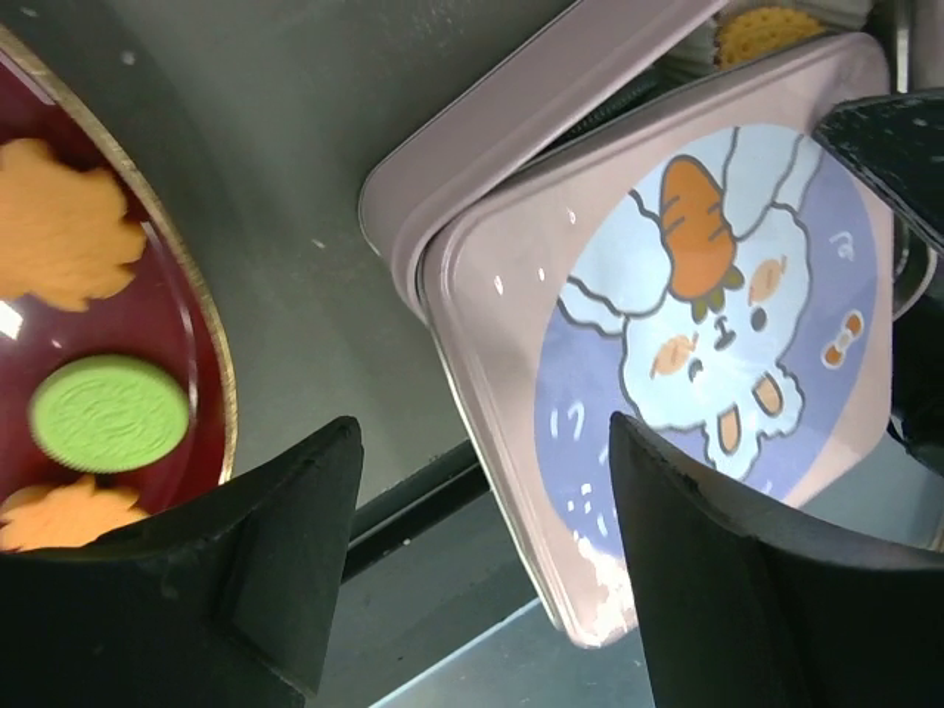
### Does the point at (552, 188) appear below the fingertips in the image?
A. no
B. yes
A

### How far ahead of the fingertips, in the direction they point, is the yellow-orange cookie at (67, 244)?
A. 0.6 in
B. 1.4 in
B

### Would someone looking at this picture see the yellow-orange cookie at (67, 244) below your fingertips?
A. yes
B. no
B

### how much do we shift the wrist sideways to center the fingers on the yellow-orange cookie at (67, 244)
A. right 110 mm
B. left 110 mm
B

